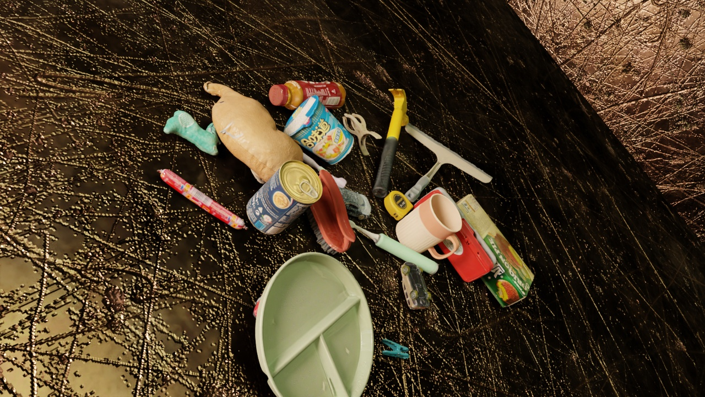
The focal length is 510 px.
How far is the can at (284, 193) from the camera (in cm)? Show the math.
Edges: (251, 223), (314, 170)
Real size: about 12.8 cm
Apparent size = sqrt((314 - 251)^2 + (223 - 170)^2) = 82 px
Depth = focal length * real size / apparent size = 510 * 12.8 / 82 = 79.6 cm
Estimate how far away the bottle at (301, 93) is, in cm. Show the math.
Edges: (268, 95), (345, 95)
Real size: about 15.6 cm
Apparent size = 345 - 268 = 77 px
Depth = focal length * real size / apparent size = 510 * 15.6 / 77 = 103.3 cm
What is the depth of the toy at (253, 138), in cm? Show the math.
Edges: (205, 82), (280, 166)
Real size: about 19.0 cm
Apparent size = sqrt((280 - 205)^2 + (166 - 82)^2) = 113 px
Depth = focal length * real size / apparent size = 510 * 19.0 / 113 = 85.8 cm
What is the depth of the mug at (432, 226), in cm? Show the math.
Edges: (395, 226), (461, 226)
Real size: about 13.0 cm
Apparent size = 461 - 395 = 66 px
Depth = focal length * real size / apparent size = 510 * 13.0 / 66 = 100.5 cm
